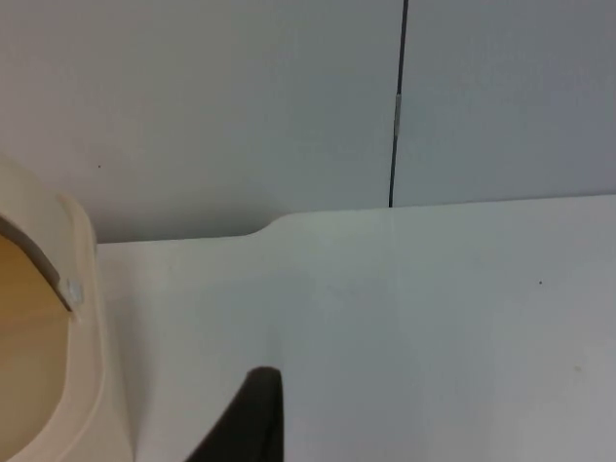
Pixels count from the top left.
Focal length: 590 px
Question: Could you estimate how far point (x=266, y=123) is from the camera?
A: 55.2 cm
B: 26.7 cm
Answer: A

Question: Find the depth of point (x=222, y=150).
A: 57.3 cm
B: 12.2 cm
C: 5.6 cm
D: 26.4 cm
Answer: A

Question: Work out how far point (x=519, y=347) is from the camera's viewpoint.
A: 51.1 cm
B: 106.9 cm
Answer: A

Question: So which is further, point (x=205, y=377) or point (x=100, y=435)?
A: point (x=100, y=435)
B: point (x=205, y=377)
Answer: B

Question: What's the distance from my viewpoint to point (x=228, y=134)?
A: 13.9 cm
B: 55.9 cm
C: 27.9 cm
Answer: B

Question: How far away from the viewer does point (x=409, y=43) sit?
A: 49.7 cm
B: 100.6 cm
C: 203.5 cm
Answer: A

